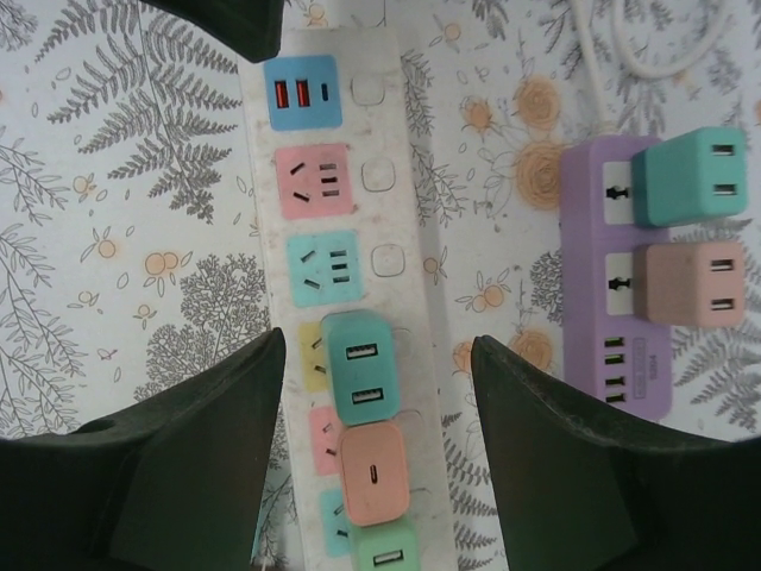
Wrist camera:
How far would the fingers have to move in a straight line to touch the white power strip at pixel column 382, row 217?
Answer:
0.095 m away.
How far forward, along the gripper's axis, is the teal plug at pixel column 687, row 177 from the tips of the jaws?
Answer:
0.095 m in the pointing direction.
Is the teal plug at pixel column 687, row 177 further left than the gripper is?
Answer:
no
